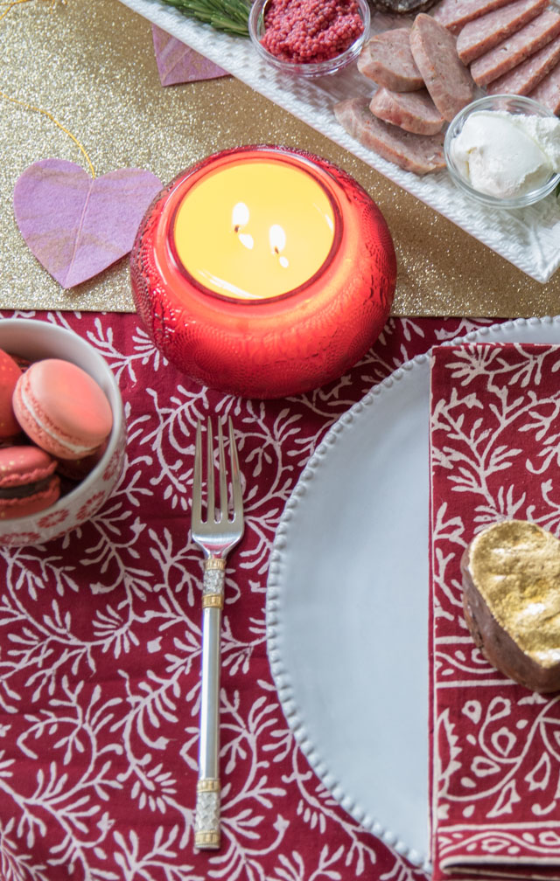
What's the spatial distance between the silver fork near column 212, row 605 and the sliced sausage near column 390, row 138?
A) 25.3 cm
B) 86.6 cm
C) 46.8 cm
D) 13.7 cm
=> A
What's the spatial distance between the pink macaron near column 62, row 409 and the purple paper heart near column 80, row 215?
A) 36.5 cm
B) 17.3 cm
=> B
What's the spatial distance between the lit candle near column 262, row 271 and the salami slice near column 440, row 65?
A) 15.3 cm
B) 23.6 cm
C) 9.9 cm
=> A
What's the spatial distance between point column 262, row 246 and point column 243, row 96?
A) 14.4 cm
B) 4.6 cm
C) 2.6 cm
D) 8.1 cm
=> A
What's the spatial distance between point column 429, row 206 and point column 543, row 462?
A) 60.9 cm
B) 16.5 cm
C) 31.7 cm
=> B
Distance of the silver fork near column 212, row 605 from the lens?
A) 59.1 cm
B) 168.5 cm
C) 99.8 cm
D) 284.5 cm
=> A
